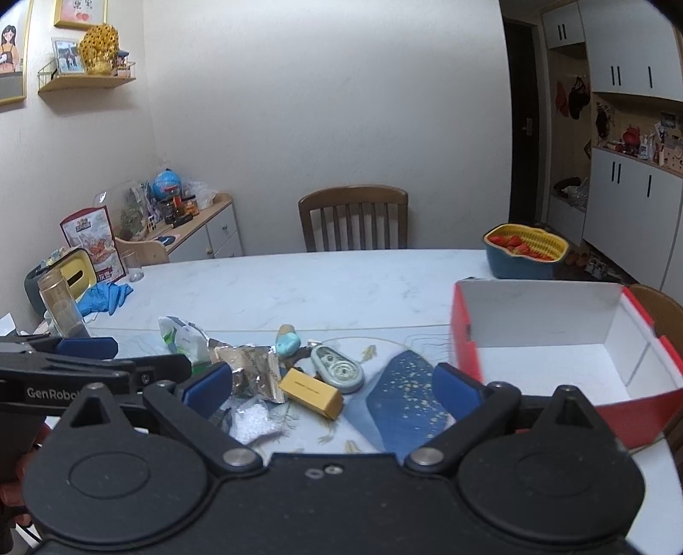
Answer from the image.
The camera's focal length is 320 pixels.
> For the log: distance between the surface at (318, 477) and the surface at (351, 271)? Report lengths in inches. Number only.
25
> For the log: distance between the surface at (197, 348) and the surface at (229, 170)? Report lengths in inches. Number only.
44
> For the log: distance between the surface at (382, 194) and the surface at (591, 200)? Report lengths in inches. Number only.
79
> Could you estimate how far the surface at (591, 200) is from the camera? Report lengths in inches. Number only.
74
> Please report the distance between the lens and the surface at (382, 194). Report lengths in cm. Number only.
125
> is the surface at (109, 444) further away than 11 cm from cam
no
